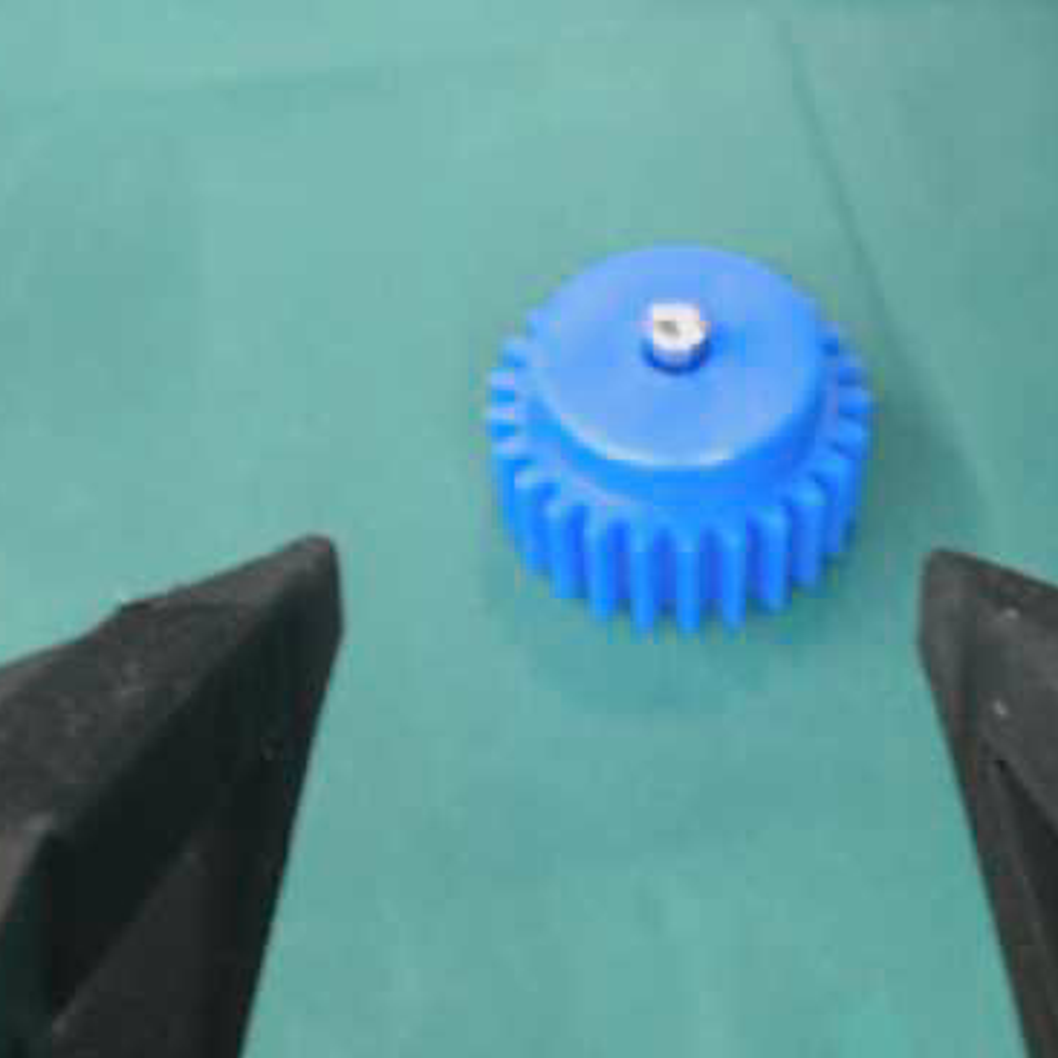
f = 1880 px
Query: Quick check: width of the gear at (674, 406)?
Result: Approx. 7.8 cm
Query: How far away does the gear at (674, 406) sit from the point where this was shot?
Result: Approx. 37.0 cm
